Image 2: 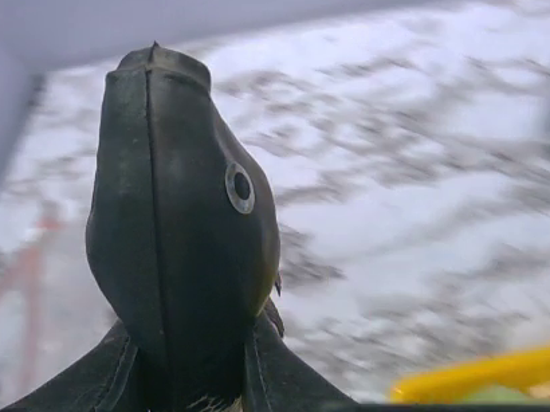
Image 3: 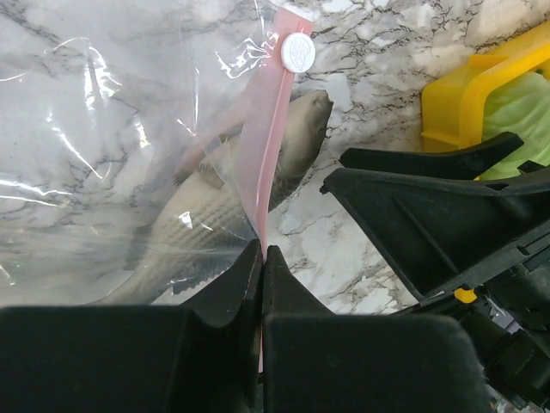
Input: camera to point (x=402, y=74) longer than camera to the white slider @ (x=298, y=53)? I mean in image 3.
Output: Yep
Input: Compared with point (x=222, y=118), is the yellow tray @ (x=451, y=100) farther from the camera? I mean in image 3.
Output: Yep
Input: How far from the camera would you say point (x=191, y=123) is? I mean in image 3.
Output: 8.2 inches
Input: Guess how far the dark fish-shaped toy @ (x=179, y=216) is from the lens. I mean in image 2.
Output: 3.7 inches
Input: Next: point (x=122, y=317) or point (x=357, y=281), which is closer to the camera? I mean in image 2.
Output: Point (x=122, y=317)
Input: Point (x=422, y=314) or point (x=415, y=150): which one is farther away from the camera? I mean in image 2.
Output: Point (x=415, y=150)
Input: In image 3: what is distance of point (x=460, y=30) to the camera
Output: 11.2 inches
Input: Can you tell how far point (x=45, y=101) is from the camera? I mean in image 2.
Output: 32.9 inches
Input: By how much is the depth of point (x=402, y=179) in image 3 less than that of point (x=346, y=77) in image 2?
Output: 17.8 inches
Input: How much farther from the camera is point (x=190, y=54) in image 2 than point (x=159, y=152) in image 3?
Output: 21.3 inches
